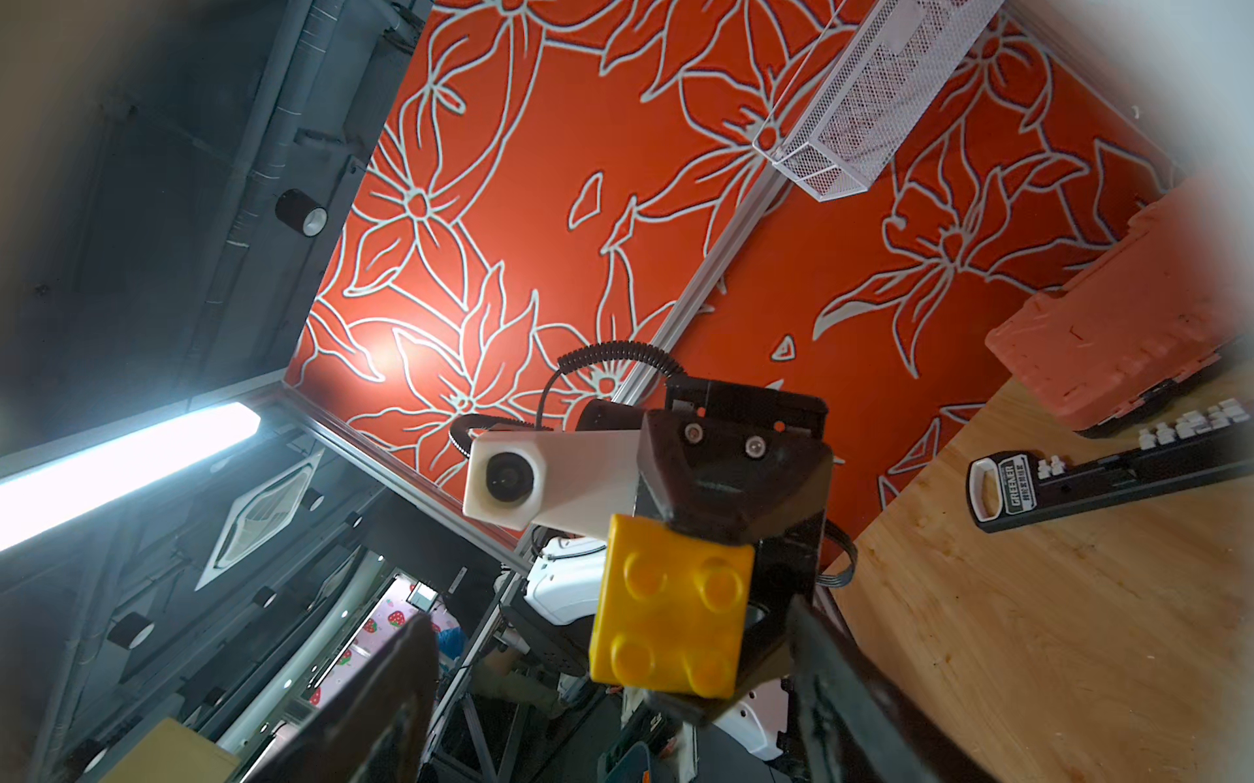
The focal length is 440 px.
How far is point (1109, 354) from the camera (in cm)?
45.2
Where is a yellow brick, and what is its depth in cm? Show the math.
Position in the image: (668, 631)
Endpoints: (600, 596), (744, 620)
Apparent size = √((744 − 600)² + (620 − 596)²) = 146 px
Real size ≈ 3.1 cm
Depth = focal length × real size ÷ apparent size = 440 × 3.1 ÷ 146 = 9.3 cm
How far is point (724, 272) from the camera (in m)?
0.66
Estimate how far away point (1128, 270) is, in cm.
48.3
